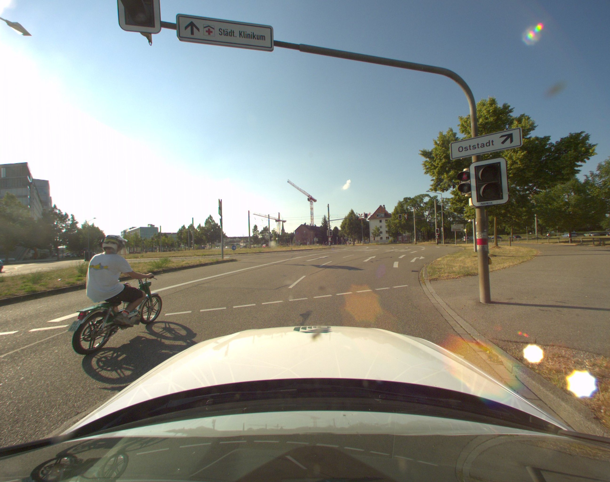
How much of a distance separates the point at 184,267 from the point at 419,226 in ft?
194

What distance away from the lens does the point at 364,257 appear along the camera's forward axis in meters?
19.3

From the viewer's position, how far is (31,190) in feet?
250

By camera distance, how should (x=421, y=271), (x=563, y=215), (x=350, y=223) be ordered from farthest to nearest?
(x=350, y=223) → (x=563, y=215) → (x=421, y=271)

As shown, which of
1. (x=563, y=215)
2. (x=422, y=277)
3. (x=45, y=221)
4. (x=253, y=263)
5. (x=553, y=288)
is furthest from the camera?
(x=45, y=221)

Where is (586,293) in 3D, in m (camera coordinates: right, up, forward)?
(6.44, -1.23, 5.30)

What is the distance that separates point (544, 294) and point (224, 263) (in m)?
17.0

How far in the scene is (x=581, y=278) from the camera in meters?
6.92

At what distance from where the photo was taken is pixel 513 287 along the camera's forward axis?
634cm

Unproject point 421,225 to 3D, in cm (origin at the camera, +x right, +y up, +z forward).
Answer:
(2935, 371, 5985)

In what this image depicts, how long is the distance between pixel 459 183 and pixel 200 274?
11.3 m

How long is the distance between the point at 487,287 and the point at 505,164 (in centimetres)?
345

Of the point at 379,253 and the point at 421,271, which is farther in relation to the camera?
the point at 379,253

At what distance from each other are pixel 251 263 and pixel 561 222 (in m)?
38.3

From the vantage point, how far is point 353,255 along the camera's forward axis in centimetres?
2172

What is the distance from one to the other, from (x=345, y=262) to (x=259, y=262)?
6.34 meters

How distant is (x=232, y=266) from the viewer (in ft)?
48.5

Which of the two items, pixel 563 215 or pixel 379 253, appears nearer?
pixel 379 253

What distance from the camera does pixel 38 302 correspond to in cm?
621

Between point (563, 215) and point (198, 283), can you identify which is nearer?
point (198, 283)

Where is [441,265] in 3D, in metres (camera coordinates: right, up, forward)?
(6.34, -1.23, 10.96)

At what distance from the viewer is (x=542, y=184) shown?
11860mm

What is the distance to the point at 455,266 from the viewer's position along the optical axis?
34.2 feet
